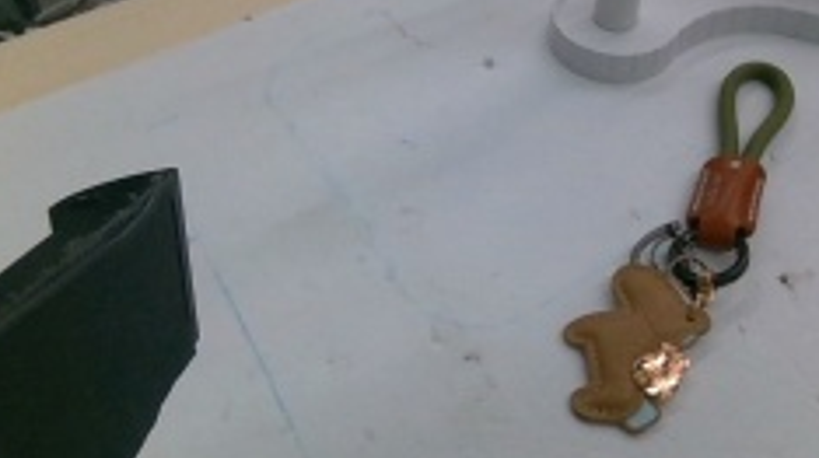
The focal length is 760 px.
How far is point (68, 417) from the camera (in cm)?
6.4
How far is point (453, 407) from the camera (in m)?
0.244
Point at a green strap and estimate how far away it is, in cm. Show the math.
Position in the image: (757, 71)
Edge pixels: (719, 111), (789, 111)
Apparent span = 789 - 719 = 70 px
Real span ≈ 2.9 cm
Distance from the camera = focal length * real span / apparent span = 760 * 2.9 / 70 = 31.5 cm
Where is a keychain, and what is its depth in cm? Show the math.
Position in the image: (635, 337)
Edge pixels: (654, 227), (737, 279)
Apparent span = sqrt((737 - 654)^2 + (279 - 227)^2) = 98 px
Real span ≈ 3.3 cm
Distance from the camera = focal length * real span / apparent span = 760 * 3.3 / 98 = 25.6 cm
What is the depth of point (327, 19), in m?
0.371
